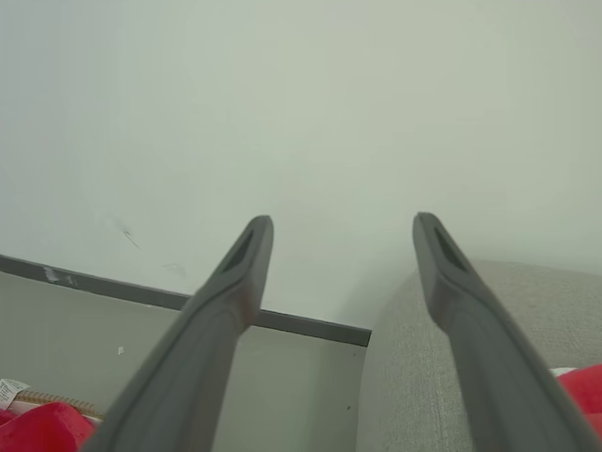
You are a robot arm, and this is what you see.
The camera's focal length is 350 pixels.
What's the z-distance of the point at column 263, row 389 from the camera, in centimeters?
It's 61 cm away.
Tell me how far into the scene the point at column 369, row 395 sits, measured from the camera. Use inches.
Roughly 15 in.
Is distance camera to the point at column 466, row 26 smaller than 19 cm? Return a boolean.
False
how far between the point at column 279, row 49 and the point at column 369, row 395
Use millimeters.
About 400 mm, straight-line.
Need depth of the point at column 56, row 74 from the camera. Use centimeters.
Close to 49 cm.
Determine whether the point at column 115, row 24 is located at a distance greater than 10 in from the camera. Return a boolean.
True
